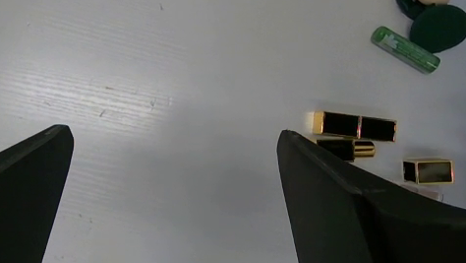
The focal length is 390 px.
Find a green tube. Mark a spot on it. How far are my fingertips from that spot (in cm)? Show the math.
Where the fingertips would meet: at (171, 136), depth ≈ 14.9 cm
Green tube: at (400, 47), depth ≈ 38.3 cm
Ahead = object depth - fingertip depth = 38.3 - 14.9 = 23.4 cm
Right of the fingertips ≈ 21.9 cm
Down from the fingertips ≈ -6.2 cm
Total distance = sqrt(ahead^2 + right^2 + down^2) = sqrt(23.4^2 + 21.9^2 + (-6.2)^2) = 32.6 cm
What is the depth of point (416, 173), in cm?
37.0
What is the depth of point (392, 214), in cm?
7.0
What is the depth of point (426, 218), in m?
0.065
